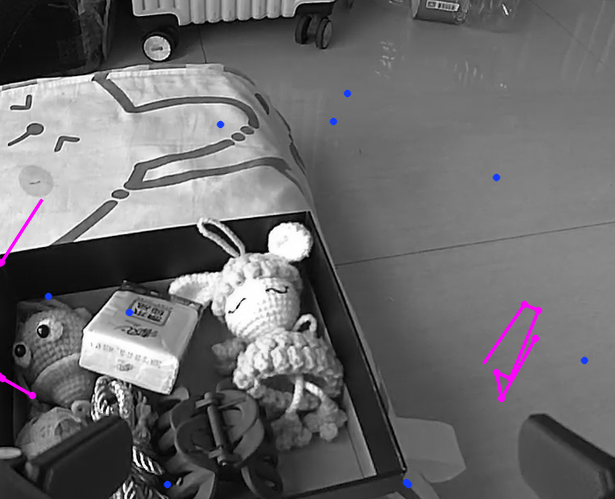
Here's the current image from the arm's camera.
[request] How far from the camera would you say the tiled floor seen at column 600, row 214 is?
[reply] The camera is separated from the tiled floor seen at column 600, row 214 by 0.769 meters.
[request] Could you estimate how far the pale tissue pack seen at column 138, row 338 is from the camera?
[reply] The z-distance from the camera to the pale tissue pack seen at column 138, row 338 is 0.310 meters.
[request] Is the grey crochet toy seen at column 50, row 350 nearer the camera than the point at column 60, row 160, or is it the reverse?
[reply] In this photo, of the grey crochet toy seen at column 50, row 350 and the point at column 60, row 160, the one closer to the camera is the grey crochet toy seen at column 50, row 350.
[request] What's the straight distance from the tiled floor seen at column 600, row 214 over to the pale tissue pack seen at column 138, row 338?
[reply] The tiled floor seen at column 600, row 214 and the pale tissue pack seen at column 138, row 338 sit about 0.685 meters from each other.
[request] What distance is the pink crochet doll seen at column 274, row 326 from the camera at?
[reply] Looking through the camera, the pink crochet doll seen at column 274, row 326 is about 0.352 meters away.
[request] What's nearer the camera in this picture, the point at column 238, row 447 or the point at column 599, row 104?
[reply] Comparing how far the point at column 238, row 447 and the point at column 599, row 104 are from the camera, the nearer is the point at column 238, row 447.
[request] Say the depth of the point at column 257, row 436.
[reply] Seen from the camera, the point at column 257, row 436 lies at a depth of 0.288 meters.
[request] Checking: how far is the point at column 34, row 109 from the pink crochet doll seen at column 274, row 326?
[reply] The direct distance between the point at column 34, row 109 and the pink crochet doll seen at column 274, row 326 works out to 0.374 meters.
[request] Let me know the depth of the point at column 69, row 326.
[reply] Along the camera's viewing axis, the point at column 69, row 326 is 0.323 meters out.
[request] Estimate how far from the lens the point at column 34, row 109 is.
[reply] Relative to the camera, the point at column 34, row 109 sits at a depth of 0.549 meters.
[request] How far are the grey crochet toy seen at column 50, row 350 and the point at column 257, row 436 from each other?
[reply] Straight-line distance, the grey crochet toy seen at column 50, row 350 to the point at column 257, row 436: 0.128 meters.
